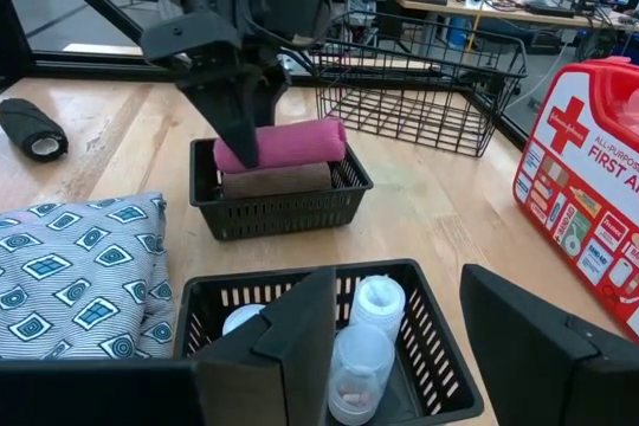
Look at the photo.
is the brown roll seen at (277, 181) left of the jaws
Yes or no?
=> yes
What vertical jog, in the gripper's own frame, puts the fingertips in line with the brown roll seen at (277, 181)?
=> down: 4.1 cm
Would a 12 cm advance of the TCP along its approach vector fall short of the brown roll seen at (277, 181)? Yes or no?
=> yes
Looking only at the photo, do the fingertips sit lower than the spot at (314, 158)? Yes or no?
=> yes
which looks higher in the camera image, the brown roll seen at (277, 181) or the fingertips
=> the brown roll seen at (277, 181)
